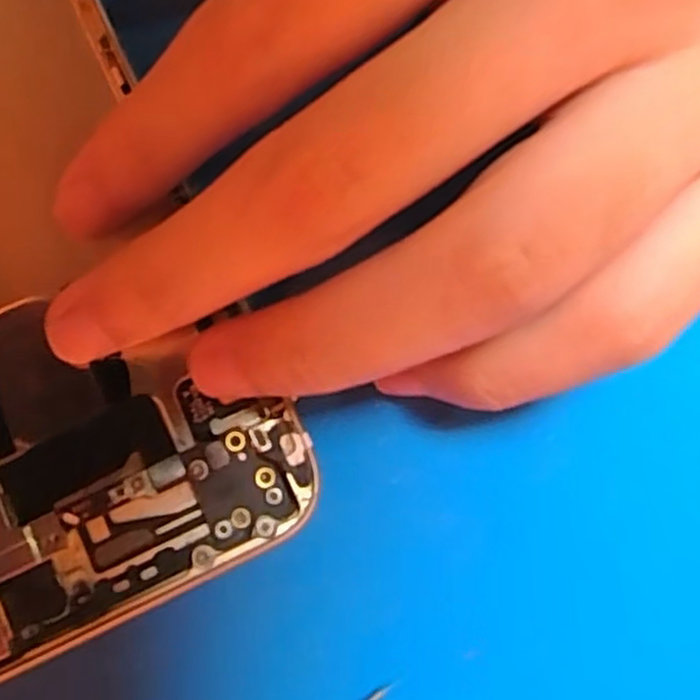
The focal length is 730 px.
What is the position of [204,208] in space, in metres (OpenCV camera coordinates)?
(-0.018, -0.018, 0.088)

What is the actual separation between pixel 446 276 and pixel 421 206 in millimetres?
11

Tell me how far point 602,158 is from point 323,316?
34mm

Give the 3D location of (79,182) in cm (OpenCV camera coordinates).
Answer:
(-4.1, -2.5, 10.4)

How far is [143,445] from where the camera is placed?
0.108 metres

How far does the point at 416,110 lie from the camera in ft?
0.259

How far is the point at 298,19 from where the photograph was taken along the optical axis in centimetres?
8.2

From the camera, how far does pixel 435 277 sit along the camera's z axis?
0.266 feet

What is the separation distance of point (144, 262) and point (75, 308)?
0.049ft

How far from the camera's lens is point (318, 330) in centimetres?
9.0

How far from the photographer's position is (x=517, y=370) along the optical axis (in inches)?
3.73

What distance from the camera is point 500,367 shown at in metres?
0.095

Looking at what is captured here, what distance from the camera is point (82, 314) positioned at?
0.328ft

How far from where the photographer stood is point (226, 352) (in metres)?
0.099

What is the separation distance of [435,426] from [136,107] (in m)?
0.064

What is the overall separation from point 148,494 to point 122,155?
4.9cm

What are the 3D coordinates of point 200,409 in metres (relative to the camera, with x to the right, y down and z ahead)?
(-0.023, 0.009, 0.110)

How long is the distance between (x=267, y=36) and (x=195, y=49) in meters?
0.010
